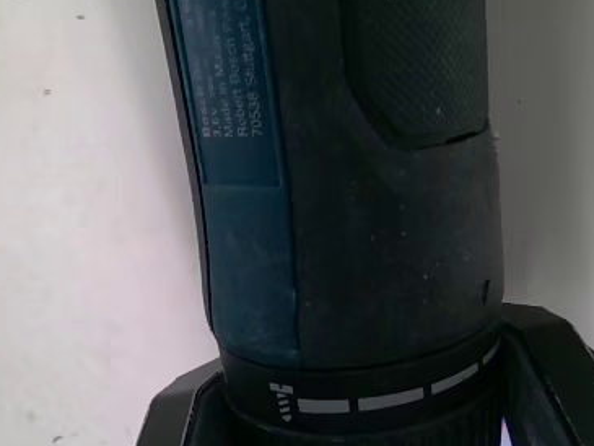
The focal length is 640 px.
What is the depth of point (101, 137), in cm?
11.9
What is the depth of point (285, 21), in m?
0.061
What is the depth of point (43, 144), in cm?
12.6
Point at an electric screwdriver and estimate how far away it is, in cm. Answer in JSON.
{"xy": [327, 44], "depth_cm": 6.2}
